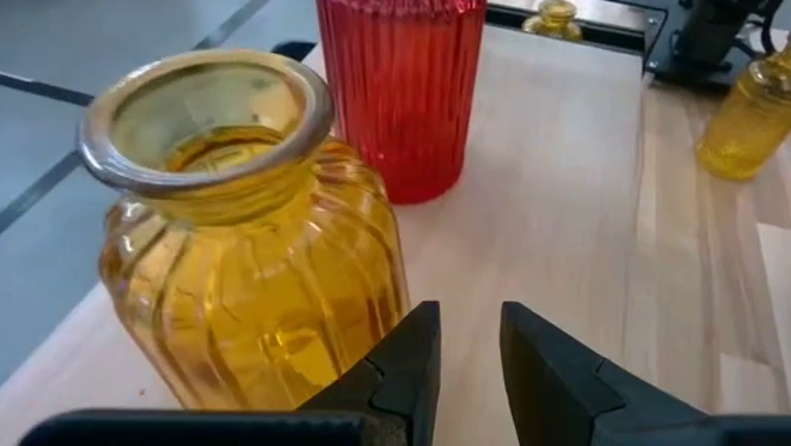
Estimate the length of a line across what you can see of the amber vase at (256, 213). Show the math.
Actual size: about 5.2 cm
Edges: (112, 298), (357, 155)
Size in pixels = sqrt((357 - 112)^2 + (298 - 155)^2) = 284 px
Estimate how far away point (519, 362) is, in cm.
8.8
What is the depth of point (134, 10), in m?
2.359
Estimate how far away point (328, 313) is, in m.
0.079
